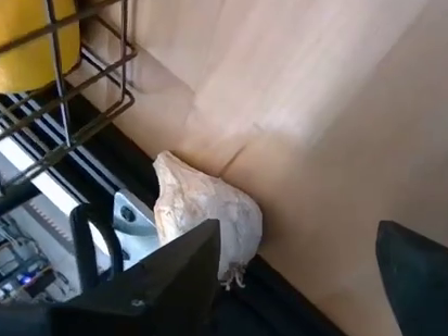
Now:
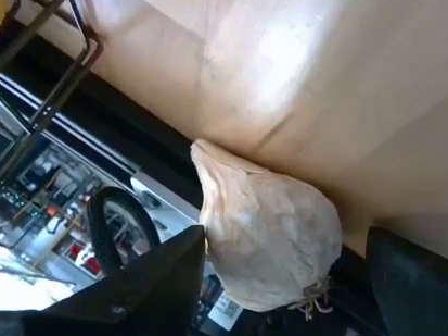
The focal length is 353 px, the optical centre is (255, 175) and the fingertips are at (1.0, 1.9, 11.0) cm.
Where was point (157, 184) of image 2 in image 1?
[135, 198]
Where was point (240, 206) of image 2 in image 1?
[200, 191]
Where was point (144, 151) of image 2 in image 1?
[131, 176]
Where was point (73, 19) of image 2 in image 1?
[119, 81]
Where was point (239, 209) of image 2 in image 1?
[198, 193]
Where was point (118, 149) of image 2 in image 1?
[113, 172]
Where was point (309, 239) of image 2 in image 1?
[244, 223]
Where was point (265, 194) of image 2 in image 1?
[219, 188]
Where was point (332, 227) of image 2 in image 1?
[258, 224]
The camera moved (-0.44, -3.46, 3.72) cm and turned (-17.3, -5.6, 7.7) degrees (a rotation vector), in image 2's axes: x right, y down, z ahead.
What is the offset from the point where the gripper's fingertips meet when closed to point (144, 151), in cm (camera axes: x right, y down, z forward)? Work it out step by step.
In image 1: (131, 176)
Lens distortion: small
Corrected for the turn = (131, 176) rotated by (17.3, 5.6, -7.7) degrees = (159, 83)
Parallax in y = 83 − 151 = -68 px
Pixels from centre = 83 − 175 = -92 px
Depth = (focal length × move down − pixels from centre × move ahead) ÷ parallax = (353 × (-3.46) − (-92) × 3.72) ÷ (-68) = (-1221.38 − (-342.24)) ÷ (-68) = -879.14 ÷ (-68) = 12.9 cm
Right of the camera = (x − centre x) × depth ÷ focal length = (144 − 255) × 12.9 ÷ 353 = -4.1 cm
Down from the camera = (y − centre y) × depth ÷ focal length = (151 − 175) × 12.9 ÷ 353 = -0.9 cm
From the fingertips = (right, down, depth) − fingertips = (-4.1, -0.9, 12.9) − (1.0, 1.9, 11.0) = (-5.1, -2.8, 1.9) cm
Would the fingertips close on that exact spot? no
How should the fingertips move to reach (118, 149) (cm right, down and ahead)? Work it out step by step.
In image 1: (113, 172)
Lens distortion: small
Corrected for the turn = (113, 172) rotated by (17.3, 5.6, -7.7) degrees = (141, 81)
Parallax in y = 81 − 149 = -68 px
Pixels from centre = 81 − 175 = -94 px
Depth = (focal length × move down − pixels from centre × move ahead) ÷ parallax = (353 × (-3.46) − (-94) × 3.72) ÷ (-68) = (-1221.38 − (-349.68)) ÷ (-68) = -871.7 ÷ (-68) = 12.8 cm
Right of the camera = (x − centre x) × depth ÷ focal length = (118 − 255) × 12.8 ÷ 353 = -5.0 cm
Down from the camera = (y − centre y) × depth ÷ focal length = (149 − 175) × 12.8 ÷ 353 = -0.9 cm
From the fingertips = (right, down, depth) − fingertips = (-5.0, -0.9, 12.8) − (1.0, 1.9, 11.0) = (-6.0, -2.8, 1.8) cm
Would the fingertips close on that exact spot? no
